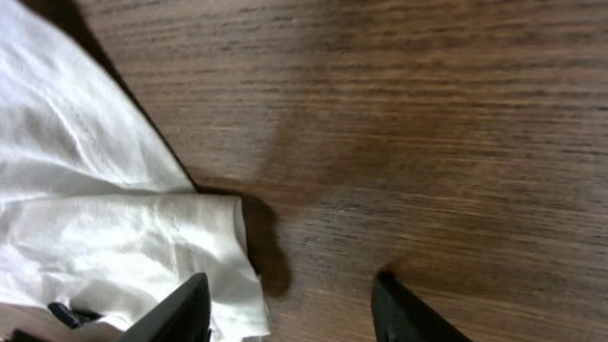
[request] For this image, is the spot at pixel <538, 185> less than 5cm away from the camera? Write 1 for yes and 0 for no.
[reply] 0
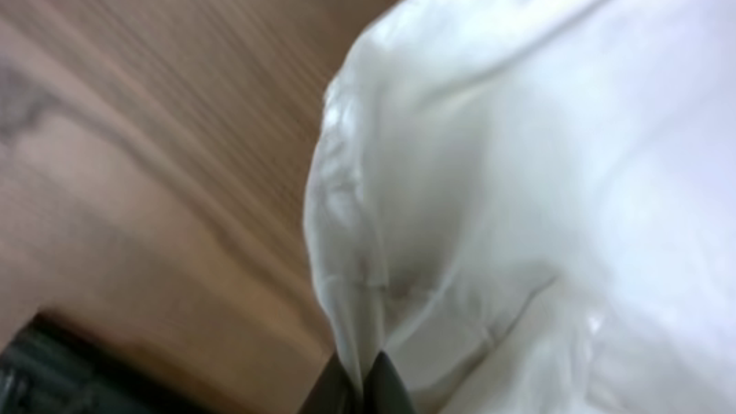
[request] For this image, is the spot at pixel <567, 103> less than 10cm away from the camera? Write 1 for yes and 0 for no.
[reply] 0
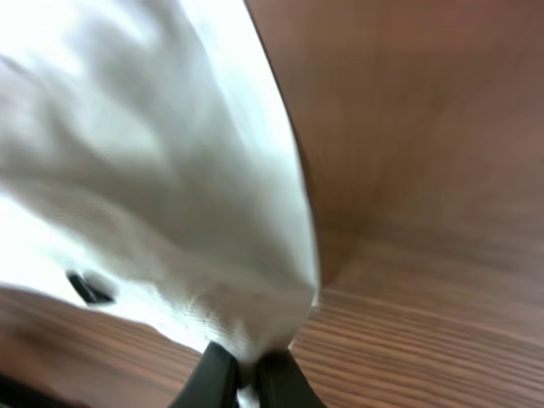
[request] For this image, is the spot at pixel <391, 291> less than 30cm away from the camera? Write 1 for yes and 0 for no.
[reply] 1
